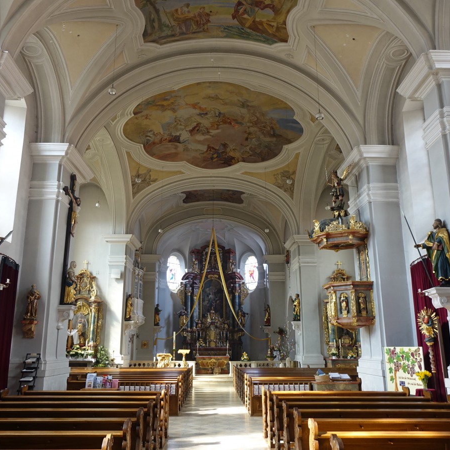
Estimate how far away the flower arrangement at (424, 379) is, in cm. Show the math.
Edge pixels: (424, 370), (424, 389)
Actual size ≈ 26.9 cm
Apparent size = 389 − 370 = 19 px
Focal length ≈ 470 px
Distance = focal length × actual size / apparent size = 470 × 26.9 / 19 = 665.4 cm
